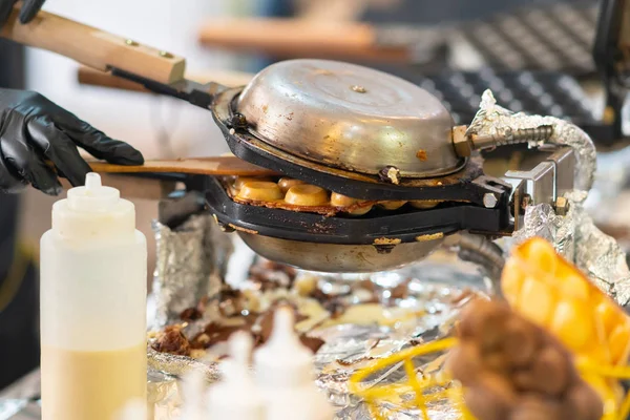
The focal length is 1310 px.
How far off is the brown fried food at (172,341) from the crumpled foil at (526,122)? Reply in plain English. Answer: Best guess: 35.1 centimeters.
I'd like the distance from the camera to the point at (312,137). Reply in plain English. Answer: Approximately 102.6 centimeters.
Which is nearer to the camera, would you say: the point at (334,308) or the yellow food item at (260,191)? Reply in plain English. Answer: The yellow food item at (260,191) is the nearer one.
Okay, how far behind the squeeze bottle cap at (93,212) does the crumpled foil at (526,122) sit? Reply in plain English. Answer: by 19.9 centimeters
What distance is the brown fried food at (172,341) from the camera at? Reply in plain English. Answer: Maybe 111.4 centimeters.
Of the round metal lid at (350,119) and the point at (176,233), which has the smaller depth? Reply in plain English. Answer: The round metal lid at (350,119) is closest.
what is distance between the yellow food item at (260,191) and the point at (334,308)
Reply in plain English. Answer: Roughly 25.3 centimeters in a straight line.
